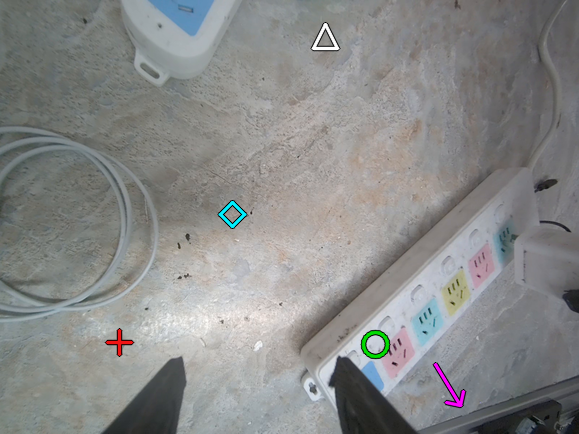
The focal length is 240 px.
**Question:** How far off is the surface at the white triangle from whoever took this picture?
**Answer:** Somewhere near 19.7 cm.

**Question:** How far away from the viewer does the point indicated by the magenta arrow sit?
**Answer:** That's 33.0 cm.

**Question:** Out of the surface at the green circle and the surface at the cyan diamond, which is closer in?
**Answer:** Going with the surface at the cyan diamond.

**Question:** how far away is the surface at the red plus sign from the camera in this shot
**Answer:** It's about 14.8 cm away.

